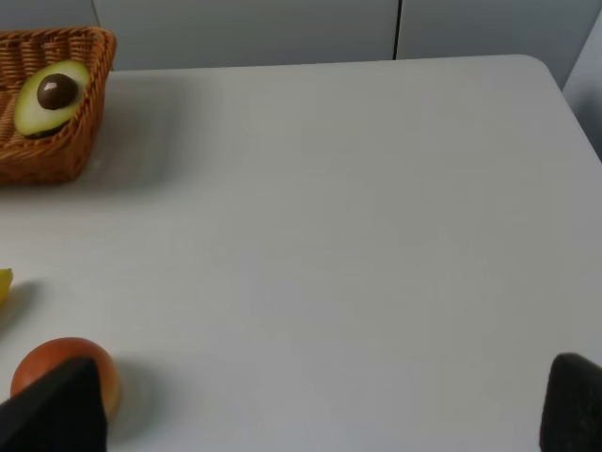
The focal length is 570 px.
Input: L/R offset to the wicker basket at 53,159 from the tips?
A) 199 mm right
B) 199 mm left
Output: B)
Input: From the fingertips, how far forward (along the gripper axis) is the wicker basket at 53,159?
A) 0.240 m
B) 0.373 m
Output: B)
